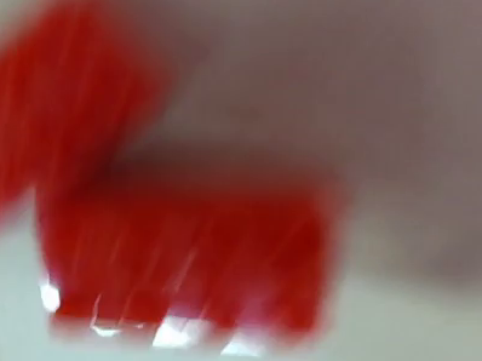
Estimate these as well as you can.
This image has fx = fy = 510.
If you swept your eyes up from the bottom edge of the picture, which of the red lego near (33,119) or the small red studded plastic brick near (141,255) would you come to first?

the small red studded plastic brick

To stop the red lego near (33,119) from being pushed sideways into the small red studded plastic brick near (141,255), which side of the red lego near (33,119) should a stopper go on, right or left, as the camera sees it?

right

